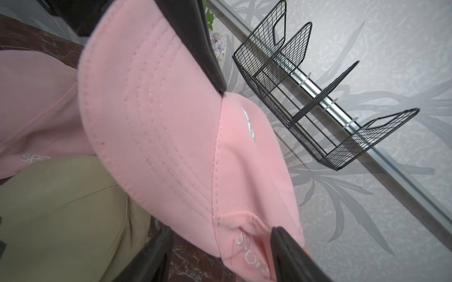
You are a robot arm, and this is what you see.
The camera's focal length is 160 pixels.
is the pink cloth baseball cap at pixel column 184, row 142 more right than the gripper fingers No.
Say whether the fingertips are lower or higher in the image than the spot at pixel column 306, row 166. Lower.
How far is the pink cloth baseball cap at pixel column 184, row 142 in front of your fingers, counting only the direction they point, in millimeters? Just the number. 19
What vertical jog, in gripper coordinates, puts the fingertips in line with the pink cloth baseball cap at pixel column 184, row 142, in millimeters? 47 up
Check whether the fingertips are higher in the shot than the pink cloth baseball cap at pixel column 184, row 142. No.
